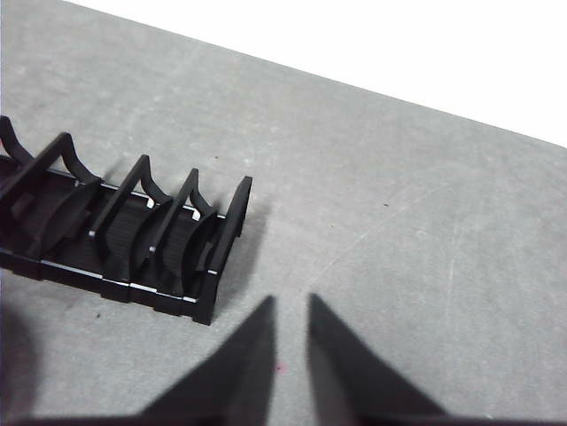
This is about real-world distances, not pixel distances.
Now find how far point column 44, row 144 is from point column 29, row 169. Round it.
15 centimetres
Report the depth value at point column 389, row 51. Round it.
68 centimetres
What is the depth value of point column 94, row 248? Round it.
31 centimetres
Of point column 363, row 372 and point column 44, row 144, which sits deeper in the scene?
point column 44, row 144
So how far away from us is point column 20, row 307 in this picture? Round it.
33 centimetres
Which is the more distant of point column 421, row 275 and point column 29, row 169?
point column 421, row 275
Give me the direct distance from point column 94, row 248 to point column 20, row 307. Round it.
8 centimetres
